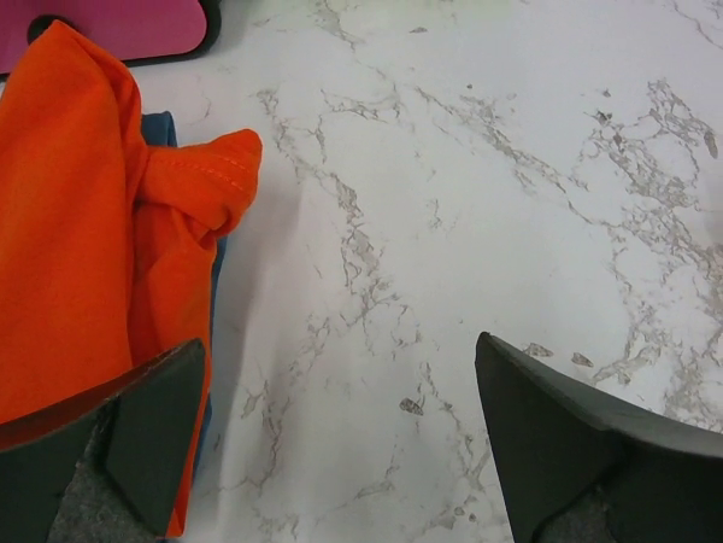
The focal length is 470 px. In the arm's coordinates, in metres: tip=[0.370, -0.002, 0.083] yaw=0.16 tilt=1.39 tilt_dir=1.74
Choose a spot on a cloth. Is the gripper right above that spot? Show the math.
Cloth: at (84, 247)
Going straight down, the gripper lands at: (354, 409)
Gap right in the image ≈ -0.090 m
Gap up in the image ≈ 0.040 m
Image right, in the arm's axes = (cos(yaw), sin(yaw)) = (cos(0.16), sin(0.16)) = (0.987, 0.159)
Image up, in the arm's axes = (-sin(yaw), cos(yaw)) = (-0.159, 0.987)
Move = gap right × image right + gap up × image up = -0.090 × (0.987, 0.159) + 0.040 × (-0.159, 0.987) = (-0.095, 0.025) m
New position = tip + move = (0.370, -0.002) + (-0.095, 0.025) = (0.275, 0.023) m
Distance to move = √((-0.095)² + 0.025²) = 0.098 m
Lined up (within 0.02 m)? 0.098 ≥ 0.02, so no
